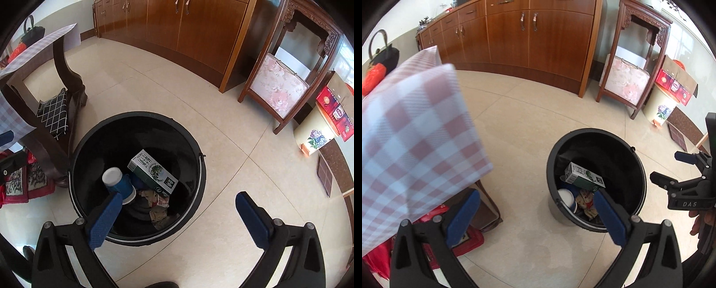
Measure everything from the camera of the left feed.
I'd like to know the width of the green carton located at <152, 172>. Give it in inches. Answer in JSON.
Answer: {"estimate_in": 2.5}
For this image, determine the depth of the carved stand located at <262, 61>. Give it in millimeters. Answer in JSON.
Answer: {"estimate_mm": 438}
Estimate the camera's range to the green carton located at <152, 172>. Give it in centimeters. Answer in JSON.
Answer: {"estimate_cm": 32.8}
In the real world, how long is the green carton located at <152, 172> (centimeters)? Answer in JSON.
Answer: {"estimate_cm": 12.8}
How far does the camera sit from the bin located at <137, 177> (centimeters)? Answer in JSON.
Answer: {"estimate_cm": 35.7}
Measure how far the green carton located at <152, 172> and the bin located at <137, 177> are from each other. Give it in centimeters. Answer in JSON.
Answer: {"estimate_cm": 6.2}
